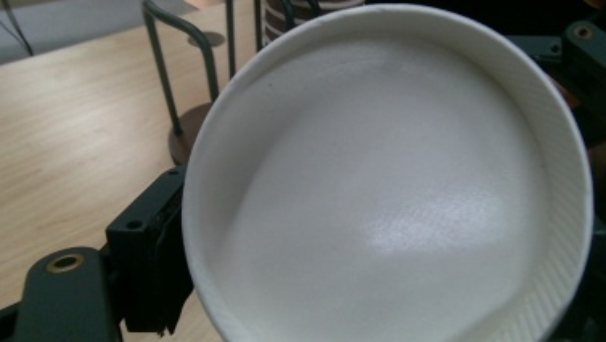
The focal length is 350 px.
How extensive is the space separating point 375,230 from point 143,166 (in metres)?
0.263

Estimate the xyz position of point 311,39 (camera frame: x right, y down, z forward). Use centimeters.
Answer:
(0.2, -2.9, 7.8)

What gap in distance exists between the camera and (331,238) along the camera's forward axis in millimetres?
81

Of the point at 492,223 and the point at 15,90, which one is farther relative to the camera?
the point at 15,90

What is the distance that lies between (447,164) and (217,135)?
5.3cm

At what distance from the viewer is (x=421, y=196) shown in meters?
0.080

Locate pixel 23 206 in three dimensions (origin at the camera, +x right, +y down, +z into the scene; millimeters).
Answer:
(-207, 26, 254)

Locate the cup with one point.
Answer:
(386, 196)

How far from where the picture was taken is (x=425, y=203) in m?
0.080

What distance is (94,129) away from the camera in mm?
321

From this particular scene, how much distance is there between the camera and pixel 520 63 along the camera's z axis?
7.2cm

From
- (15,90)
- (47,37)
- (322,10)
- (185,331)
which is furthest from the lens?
(47,37)

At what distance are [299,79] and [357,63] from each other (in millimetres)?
14

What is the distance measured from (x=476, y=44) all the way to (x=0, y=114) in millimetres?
406

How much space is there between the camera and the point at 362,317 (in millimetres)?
76

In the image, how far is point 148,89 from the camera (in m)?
0.375

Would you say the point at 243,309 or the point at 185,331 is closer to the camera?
the point at 243,309

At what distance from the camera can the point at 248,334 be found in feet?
0.243
